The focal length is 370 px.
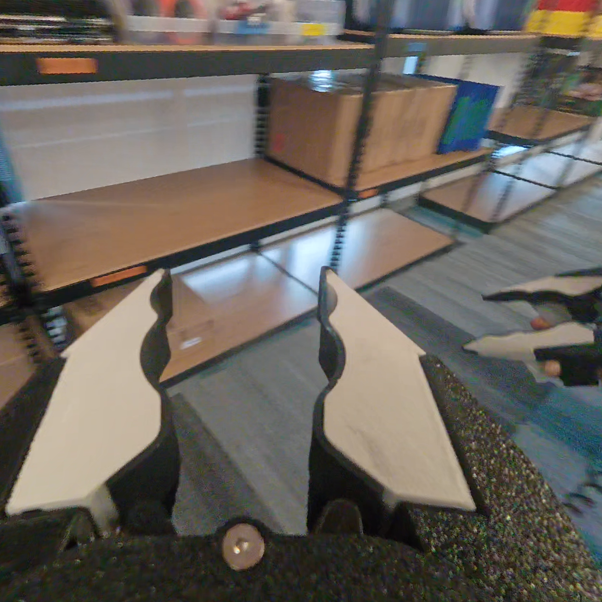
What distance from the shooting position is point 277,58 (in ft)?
3.394

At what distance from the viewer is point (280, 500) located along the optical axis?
1190mm

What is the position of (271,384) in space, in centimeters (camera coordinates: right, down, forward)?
(-14.4, 35.7, 156.1)

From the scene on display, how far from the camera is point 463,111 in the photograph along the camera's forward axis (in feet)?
6.597

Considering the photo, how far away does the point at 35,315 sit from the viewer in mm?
899

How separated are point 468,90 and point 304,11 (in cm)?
123.8

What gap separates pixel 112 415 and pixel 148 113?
165.8 centimetres

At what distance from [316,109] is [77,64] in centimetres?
104.2

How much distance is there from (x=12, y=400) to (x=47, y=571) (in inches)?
1.81

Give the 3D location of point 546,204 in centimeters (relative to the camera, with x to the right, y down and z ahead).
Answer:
(212.9, -85.5, 368.5)

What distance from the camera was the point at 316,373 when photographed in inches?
64.97

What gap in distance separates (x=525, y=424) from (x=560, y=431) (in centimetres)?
12.7

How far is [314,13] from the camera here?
1.081 m

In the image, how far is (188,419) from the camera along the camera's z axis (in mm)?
1362

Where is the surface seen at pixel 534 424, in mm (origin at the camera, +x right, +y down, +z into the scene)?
(907, 500, 1611)

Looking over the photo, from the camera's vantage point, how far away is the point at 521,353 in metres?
0.362

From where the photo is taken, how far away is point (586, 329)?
341 mm

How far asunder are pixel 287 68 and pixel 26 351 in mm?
1120
